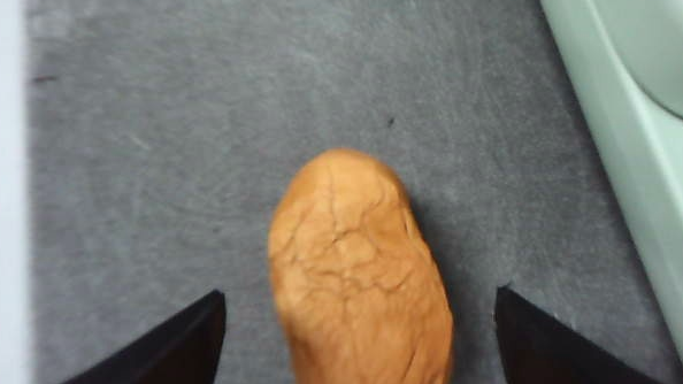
Query: Robot, how far forward along the gripper's axis is the potato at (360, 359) from your fingertips?
Result: 0.3 inches
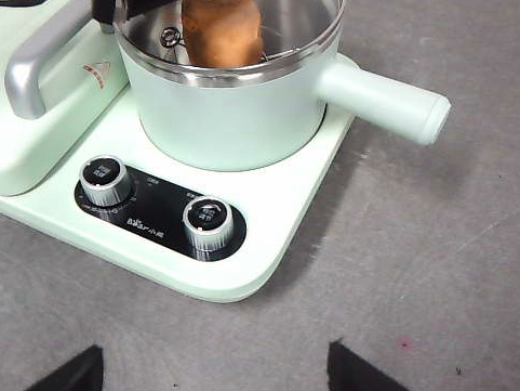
Query: Robot, how far forward along the gripper's axis is the steamer at (231, 116) from your fingertips?
Result: 8.8 inches
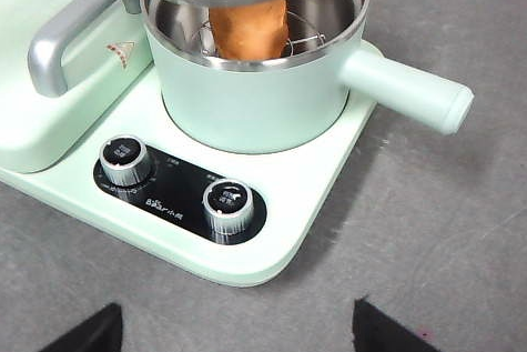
Query: Robot, how far forward along the gripper's axis is the potato at (247, 9) from your fingertips?
Result: 9.9 inches
